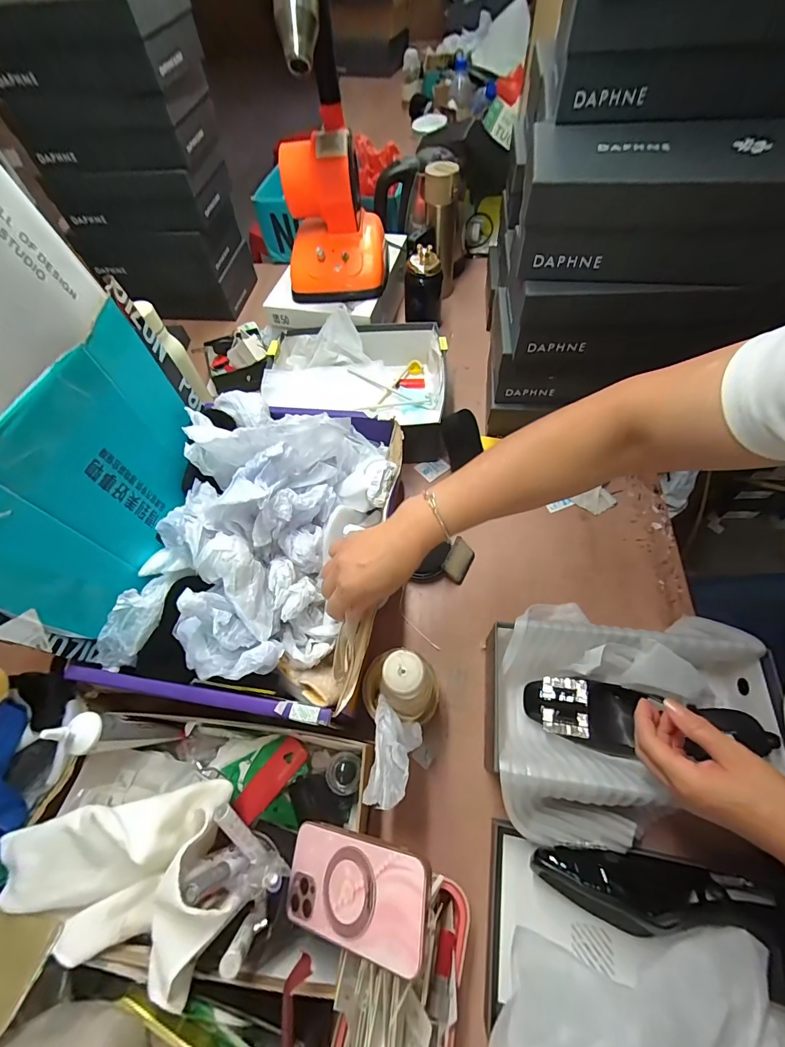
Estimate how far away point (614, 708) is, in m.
0.438
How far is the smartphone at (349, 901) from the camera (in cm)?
34.8
